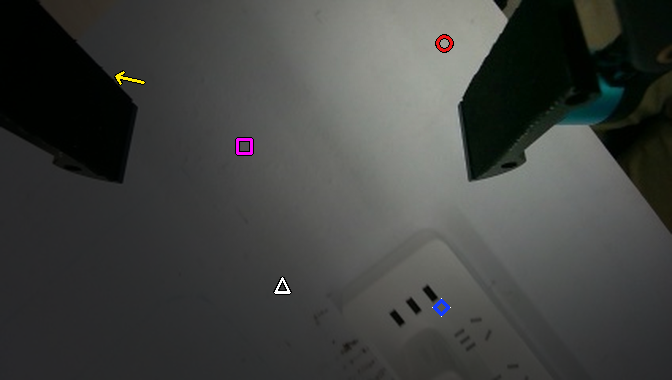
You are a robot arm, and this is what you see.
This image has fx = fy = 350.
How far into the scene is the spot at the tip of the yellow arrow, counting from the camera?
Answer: Approx. 26 cm.
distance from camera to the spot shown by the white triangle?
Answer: Approx. 27 cm.
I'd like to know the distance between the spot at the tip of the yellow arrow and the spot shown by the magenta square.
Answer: Approx. 11 cm.
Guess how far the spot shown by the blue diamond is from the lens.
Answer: Approx. 23 cm.
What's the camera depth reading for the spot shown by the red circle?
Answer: Approx. 24 cm.
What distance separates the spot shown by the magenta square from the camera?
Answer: Approx. 26 cm.
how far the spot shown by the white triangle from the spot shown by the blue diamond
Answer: Approx. 12 cm.
